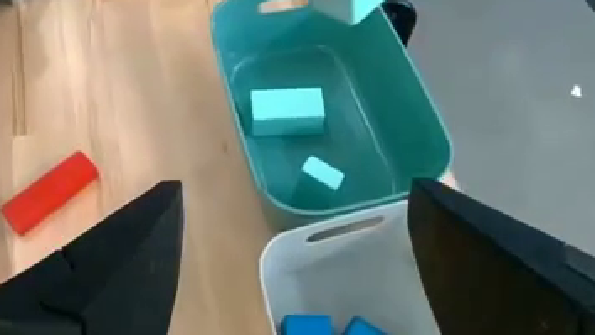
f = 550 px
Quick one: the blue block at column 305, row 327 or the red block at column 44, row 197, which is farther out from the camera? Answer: red block
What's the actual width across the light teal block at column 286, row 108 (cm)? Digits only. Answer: 3.7
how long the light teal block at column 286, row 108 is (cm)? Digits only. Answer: 5.9
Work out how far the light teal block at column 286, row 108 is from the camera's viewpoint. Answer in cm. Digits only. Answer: 45.4
